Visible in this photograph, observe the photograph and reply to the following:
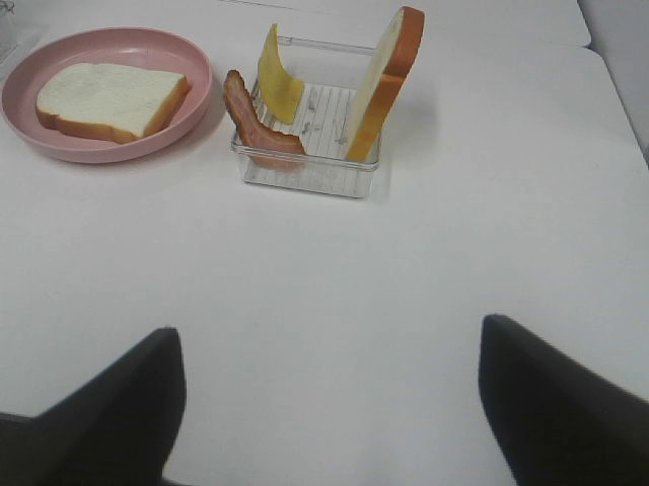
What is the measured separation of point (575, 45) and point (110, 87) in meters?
0.573

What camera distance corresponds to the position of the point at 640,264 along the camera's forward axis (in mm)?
443

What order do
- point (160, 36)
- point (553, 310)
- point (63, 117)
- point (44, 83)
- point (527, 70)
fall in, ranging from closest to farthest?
1. point (553, 310)
2. point (63, 117)
3. point (44, 83)
4. point (160, 36)
5. point (527, 70)

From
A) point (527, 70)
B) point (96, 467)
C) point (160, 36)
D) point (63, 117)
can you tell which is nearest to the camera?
point (96, 467)

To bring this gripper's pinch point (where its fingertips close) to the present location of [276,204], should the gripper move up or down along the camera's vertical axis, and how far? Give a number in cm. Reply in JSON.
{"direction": "up", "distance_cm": 5.1}

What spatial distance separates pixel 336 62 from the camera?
57.0cm

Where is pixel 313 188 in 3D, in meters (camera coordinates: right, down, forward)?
(-0.010, -0.034, 0.474)

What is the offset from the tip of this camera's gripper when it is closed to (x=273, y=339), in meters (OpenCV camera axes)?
(-0.039, 0.054, 0.258)

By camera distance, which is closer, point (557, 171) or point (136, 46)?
point (557, 171)

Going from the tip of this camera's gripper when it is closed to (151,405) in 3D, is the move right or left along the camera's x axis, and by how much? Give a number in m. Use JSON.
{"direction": "left", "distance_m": 0.034}

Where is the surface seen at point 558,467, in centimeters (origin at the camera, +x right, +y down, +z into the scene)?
(4.0, 4.1, 8.7)

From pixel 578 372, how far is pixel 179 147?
0.468 m

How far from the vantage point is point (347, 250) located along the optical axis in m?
0.435

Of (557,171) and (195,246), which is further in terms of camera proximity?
(557,171)

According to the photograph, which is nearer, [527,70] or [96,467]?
[96,467]

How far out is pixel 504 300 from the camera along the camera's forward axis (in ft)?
1.351

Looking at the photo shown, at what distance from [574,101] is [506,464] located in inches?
16.87

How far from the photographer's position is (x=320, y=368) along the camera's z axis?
366 millimetres

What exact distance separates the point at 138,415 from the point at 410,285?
1.115 feet

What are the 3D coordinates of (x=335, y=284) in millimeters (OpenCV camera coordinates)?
(8, 48, 413)

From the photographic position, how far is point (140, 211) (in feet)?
1.481

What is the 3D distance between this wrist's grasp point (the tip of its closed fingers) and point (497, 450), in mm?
270

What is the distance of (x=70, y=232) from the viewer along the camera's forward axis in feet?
1.416

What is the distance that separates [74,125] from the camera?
485 mm

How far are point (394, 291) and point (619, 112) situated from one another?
1.215 feet

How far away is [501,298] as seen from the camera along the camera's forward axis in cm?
41.3

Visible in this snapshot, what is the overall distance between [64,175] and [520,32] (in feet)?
1.911
